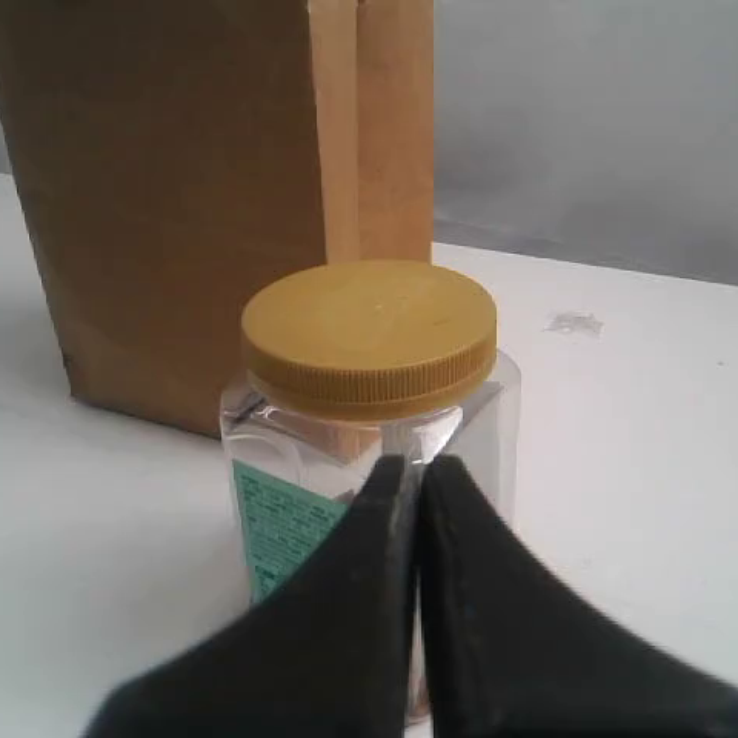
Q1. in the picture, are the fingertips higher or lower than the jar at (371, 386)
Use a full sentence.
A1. The fingertips are lower in the picture.

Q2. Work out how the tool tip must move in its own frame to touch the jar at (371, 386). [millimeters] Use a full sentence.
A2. In the end effector's own frame, reaching the jar at (371, 386) takes a move of 11 millimeters to the left, 23 millimeters down and 116 millimeters forward.

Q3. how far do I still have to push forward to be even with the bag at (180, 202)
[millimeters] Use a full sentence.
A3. The along-axis distance from the fingertips to the bag at (180, 202) works out to 301 millimeters.

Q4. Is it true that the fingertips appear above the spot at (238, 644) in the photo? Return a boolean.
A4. True.

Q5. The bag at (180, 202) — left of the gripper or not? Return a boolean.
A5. true

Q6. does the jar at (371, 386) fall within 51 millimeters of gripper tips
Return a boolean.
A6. false

